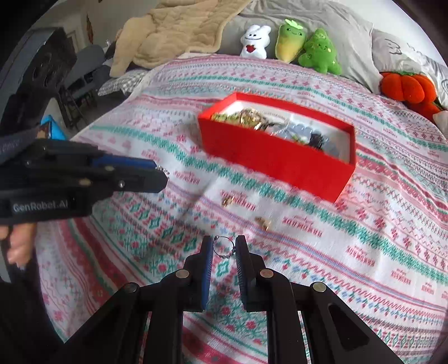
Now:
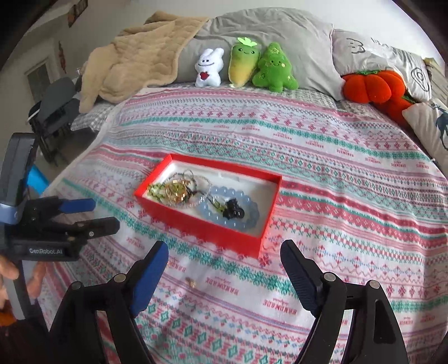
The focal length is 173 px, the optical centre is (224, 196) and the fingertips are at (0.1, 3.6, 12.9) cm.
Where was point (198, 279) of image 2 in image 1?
[273, 218]
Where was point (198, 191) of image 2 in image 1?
[275, 124]
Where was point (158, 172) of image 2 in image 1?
[223, 105]
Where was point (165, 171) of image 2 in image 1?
[230, 107]
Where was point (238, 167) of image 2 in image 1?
[311, 112]
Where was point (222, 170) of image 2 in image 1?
[294, 112]
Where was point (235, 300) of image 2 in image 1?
[319, 245]
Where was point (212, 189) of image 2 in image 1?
[289, 125]
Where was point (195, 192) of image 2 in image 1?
[272, 124]
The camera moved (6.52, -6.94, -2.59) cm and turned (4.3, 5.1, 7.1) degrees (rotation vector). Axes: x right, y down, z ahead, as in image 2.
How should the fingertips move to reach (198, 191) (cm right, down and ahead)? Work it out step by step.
Same point in image 1: (275, 124)
Lens distortion: too large to triangulate
Depth ≈ 21.8 cm
Right of the camera = (x − centre x) × depth / focal length = (198 − 224) × 21.8 / 173 = -3.3 cm
Down from the camera = (y − centre y) × depth / focal length = (191 − 196) × 21.8 / 173 = -0.6 cm
Offset = (right, down, depth) − fingertips = (-3.3, -0.6, 21.8) − (0.1, 3.6, 12.9) = (-3.4, -4.2, 8.9) cm
Would the fingertips close on that exact spot? no
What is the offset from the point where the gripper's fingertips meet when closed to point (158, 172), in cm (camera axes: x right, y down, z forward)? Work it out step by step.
Same point in image 1: (223, 105)
Lens distortion: too large to triangulate
Depth ≈ 24.6 cm
Right of the camera ≈ -9.9 cm
Down from the camera ≈ -3.8 cm
Offset = (right, down, depth) − fingertips = (-9.9, -3.8, 24.6) − (0.1, 3.6, 12.9) = (-10.0, -7.4, 11.7) cm
Would the fingertips close on that exact spot? no
